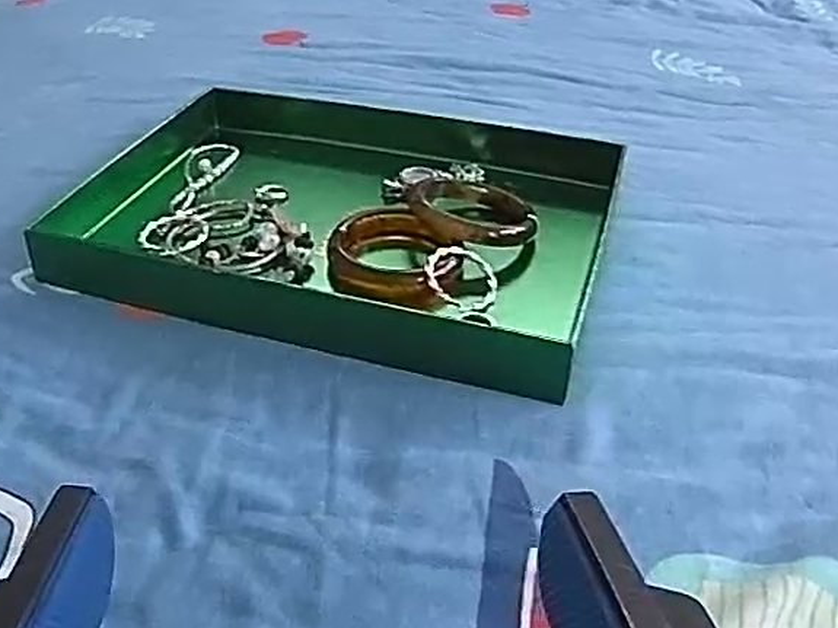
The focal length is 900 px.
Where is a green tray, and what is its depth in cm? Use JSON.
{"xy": [318, 149], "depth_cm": 62.0}
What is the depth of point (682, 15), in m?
0.93
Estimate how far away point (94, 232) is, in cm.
53.2
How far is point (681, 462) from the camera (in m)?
0.36
